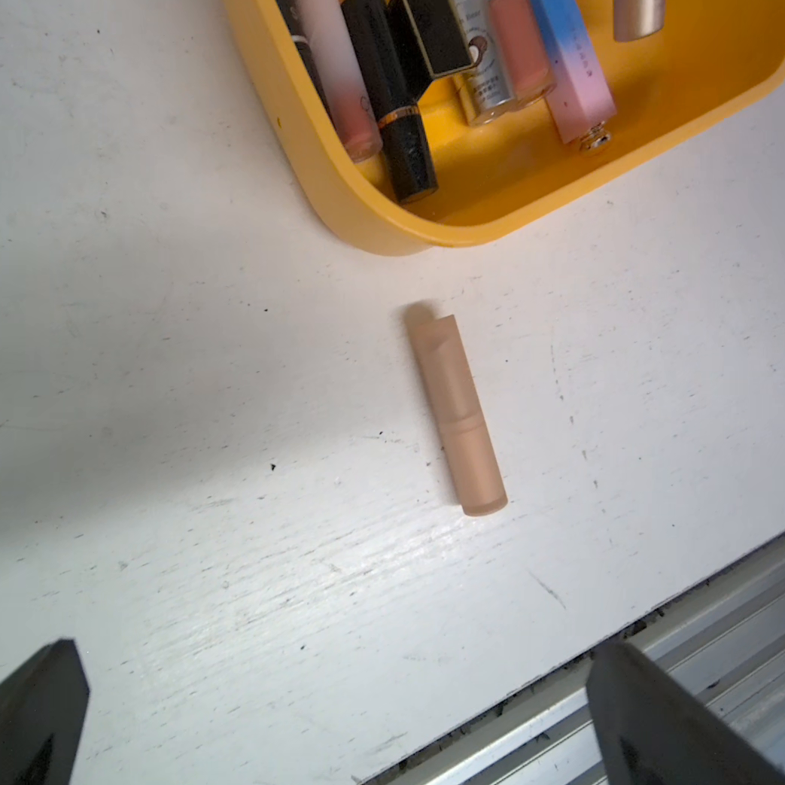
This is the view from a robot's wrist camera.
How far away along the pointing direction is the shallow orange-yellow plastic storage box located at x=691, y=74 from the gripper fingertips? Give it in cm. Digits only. 24.8
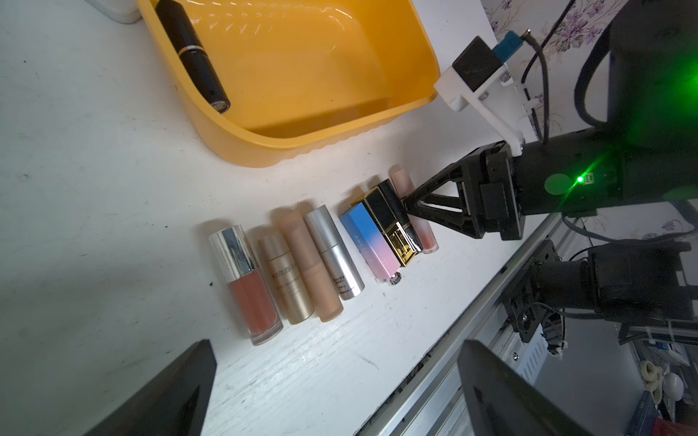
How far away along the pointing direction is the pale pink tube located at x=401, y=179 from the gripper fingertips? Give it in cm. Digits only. 18.7
